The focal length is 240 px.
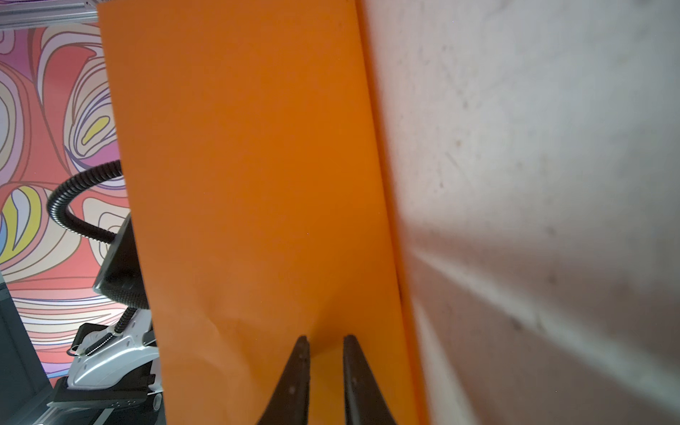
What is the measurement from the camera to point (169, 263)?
0.095 metres

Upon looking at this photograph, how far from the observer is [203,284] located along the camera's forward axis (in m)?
0.096

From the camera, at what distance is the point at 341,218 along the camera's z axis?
0.100m

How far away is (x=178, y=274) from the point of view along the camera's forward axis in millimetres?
96

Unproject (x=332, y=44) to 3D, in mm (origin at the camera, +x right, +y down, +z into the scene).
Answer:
(-3, -64, 98)

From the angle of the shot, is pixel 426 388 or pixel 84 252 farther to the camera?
pixel 84 252

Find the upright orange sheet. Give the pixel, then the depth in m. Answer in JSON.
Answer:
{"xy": [258, 184], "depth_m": 0.096}

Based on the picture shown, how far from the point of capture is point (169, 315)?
96mm

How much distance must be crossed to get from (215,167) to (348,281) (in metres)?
0.069

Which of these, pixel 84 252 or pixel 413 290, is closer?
pixel 413 290

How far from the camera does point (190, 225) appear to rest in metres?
0.095

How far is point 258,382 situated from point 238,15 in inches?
5.38

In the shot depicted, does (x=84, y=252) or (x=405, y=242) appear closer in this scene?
(x=405, y=242)

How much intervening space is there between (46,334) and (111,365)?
752 millimetres

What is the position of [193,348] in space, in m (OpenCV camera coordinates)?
(-0.061, 0.052, 0.097)

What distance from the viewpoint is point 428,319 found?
92 mm

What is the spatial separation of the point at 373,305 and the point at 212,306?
6.6 centimetres

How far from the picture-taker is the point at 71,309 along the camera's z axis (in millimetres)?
688
